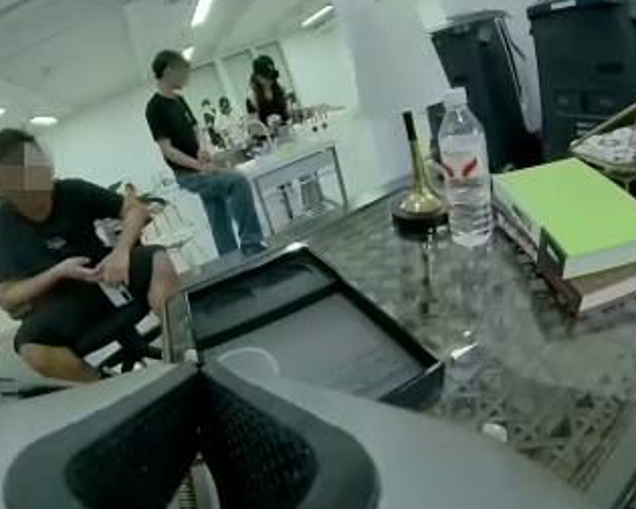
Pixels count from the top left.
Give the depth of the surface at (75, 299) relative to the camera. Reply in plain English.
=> The range from the camera to the surface at (75, 299) is 0.78 m.
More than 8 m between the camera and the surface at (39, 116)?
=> no
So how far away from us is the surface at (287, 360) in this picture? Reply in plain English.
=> From the lens, the surface at (287, 360) is about 0.36 m away.
